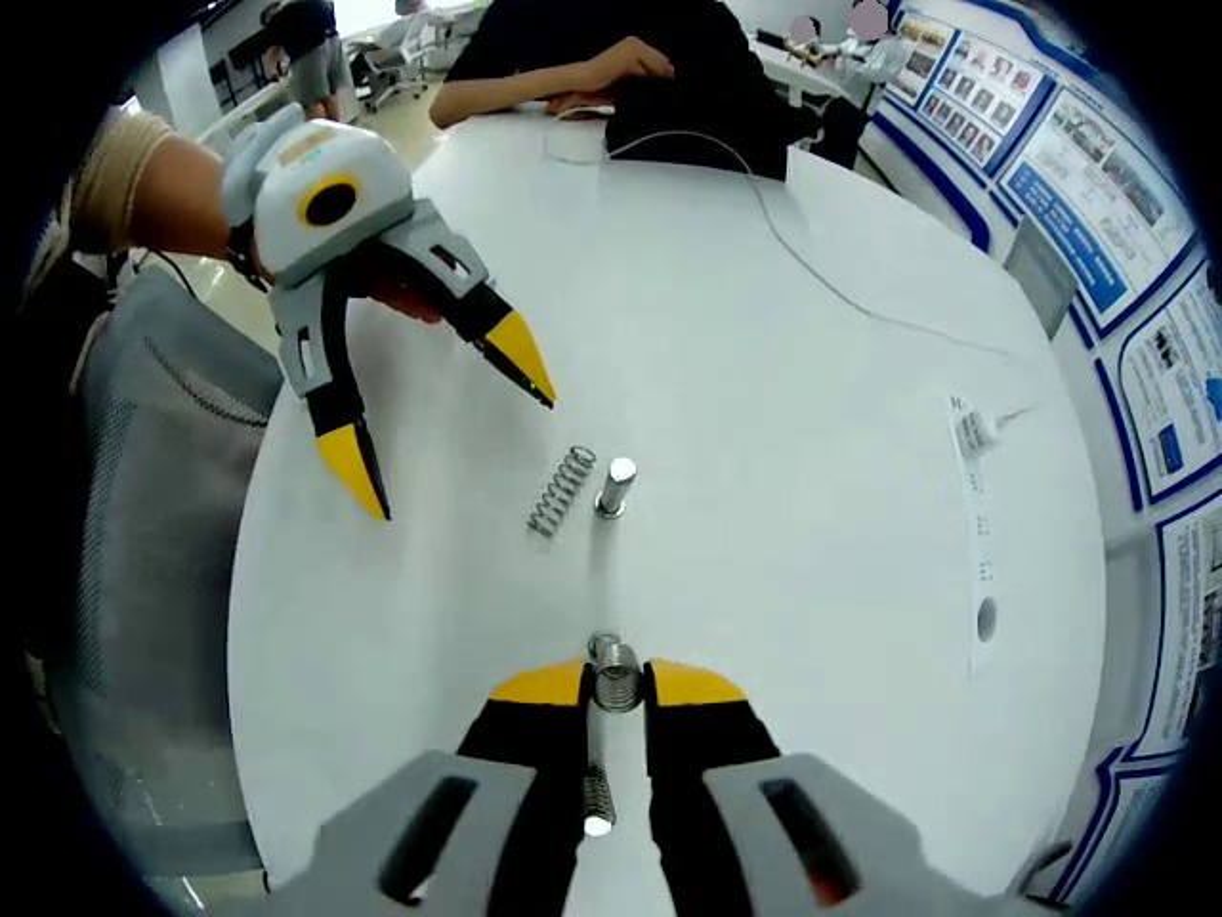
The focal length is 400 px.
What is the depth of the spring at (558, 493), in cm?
22.4
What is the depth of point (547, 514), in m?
0.217
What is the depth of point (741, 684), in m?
0.198
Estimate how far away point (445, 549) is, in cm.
20.4
